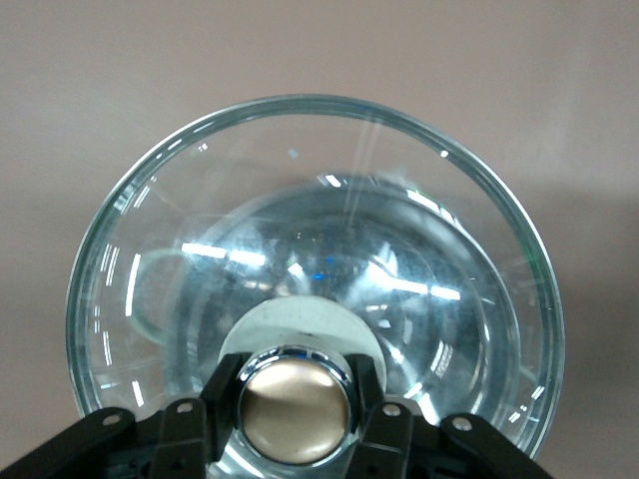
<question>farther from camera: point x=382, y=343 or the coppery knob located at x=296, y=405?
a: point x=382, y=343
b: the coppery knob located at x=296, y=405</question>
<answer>a</answer>
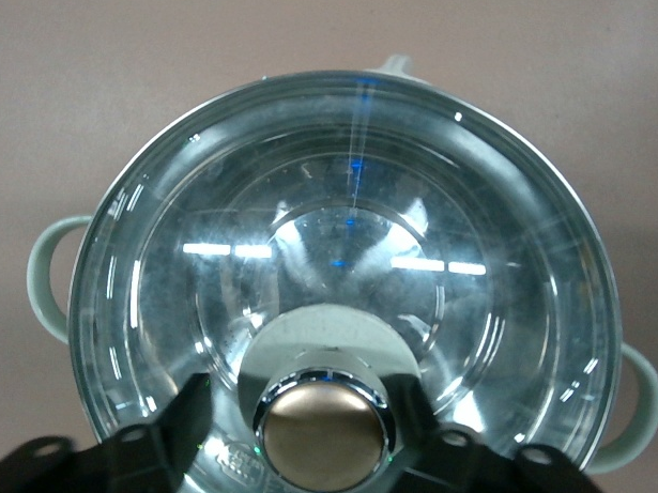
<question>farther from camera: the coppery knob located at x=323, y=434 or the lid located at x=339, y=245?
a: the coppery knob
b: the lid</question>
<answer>b</answer>
